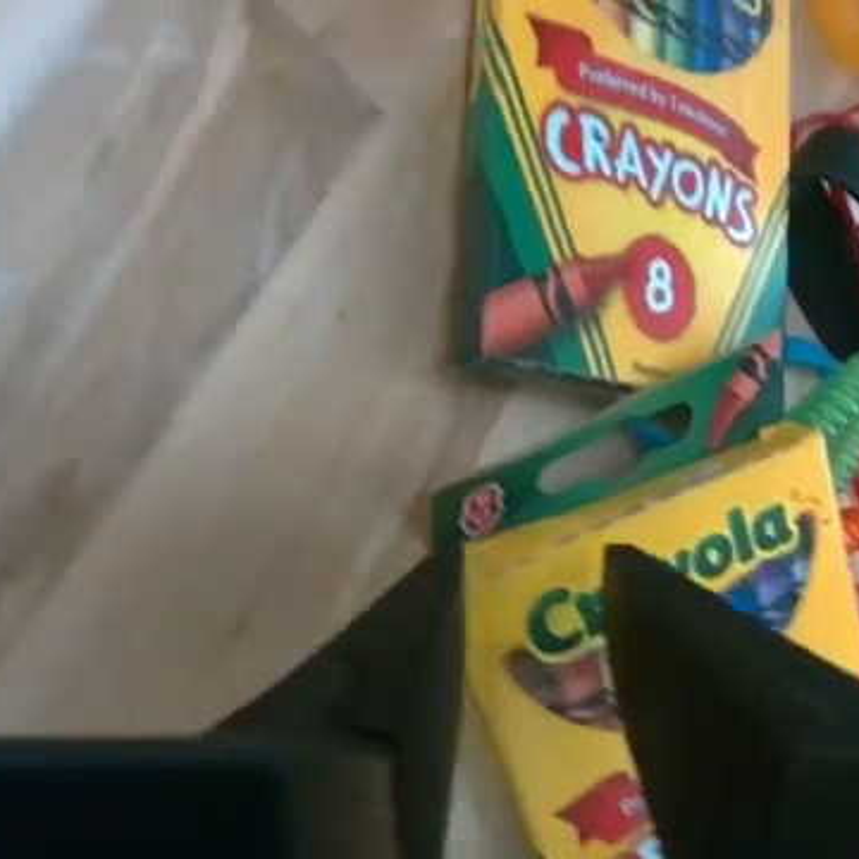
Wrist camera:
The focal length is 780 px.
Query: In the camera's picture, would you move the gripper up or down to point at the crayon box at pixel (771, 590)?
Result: down
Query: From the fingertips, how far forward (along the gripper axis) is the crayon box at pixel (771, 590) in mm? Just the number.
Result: 18
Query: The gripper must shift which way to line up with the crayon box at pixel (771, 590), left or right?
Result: right
